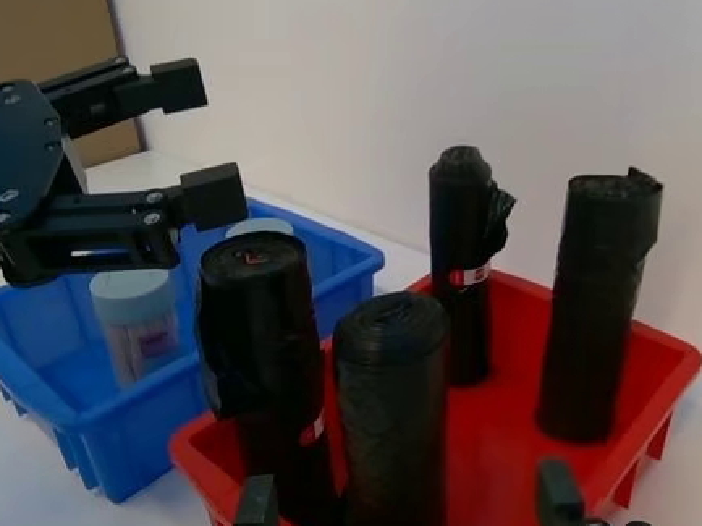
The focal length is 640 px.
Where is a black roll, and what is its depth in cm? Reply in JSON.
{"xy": [612, 214], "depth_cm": 31.5}
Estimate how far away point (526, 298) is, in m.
0.417
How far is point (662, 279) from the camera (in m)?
0.460
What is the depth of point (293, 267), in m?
0.263
